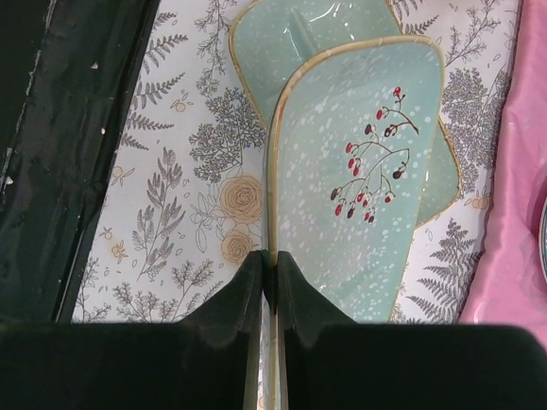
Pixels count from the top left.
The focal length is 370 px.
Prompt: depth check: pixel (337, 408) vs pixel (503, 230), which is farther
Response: pixel (503, 230)

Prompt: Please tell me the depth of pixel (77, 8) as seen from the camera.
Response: 11.5 in

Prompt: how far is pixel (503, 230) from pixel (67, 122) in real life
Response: 14.8 in

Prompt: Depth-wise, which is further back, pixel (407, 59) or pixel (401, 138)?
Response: pixel (401, 138)

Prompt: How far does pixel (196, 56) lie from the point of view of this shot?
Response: 12.0 in

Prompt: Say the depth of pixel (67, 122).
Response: 11.6 in

